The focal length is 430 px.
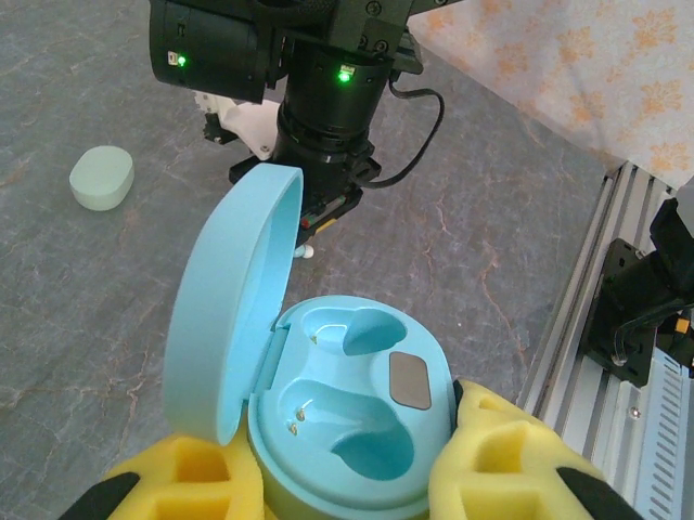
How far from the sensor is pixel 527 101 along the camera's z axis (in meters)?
0.709

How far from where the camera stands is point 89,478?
25.5 cm

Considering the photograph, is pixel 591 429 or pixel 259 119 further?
pixel 591 429

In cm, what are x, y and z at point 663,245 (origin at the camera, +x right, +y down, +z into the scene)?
(30.2, -1.5, 39.6)

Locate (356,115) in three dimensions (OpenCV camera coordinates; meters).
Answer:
(0.008, -0.084, 0.246)

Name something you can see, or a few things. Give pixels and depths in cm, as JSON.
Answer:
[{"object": "case", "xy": [359, 423], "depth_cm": 8.2}]

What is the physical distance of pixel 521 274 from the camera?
46.1 cm

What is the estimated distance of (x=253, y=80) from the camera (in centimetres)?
22.6

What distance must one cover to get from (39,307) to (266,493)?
31.1 cm

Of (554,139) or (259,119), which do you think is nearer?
(259,119)

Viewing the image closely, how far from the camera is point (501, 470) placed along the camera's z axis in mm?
71

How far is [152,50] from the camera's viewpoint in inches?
8.32

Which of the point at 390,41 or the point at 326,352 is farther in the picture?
the point at 390,41

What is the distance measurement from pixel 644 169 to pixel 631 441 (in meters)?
0.477

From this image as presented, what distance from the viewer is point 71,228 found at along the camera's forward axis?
34.2 cm

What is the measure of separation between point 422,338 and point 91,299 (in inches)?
11.70

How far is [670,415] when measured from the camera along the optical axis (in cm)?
41.0

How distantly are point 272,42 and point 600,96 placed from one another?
628 mm
